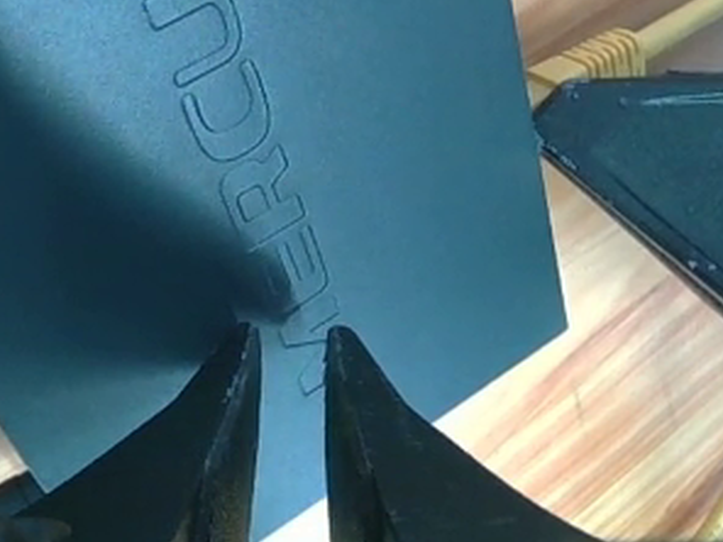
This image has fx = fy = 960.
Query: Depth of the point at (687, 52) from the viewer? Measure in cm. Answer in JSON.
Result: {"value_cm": 21.6}
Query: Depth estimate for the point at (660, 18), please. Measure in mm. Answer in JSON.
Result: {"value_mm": 203}
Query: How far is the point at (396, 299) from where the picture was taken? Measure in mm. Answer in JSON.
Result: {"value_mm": 165}
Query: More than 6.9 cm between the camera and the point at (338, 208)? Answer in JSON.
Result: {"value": true}
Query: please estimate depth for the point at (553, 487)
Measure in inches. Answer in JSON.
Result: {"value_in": 10.4}
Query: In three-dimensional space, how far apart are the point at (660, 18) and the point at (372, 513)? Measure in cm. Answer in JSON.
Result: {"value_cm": 15.5}
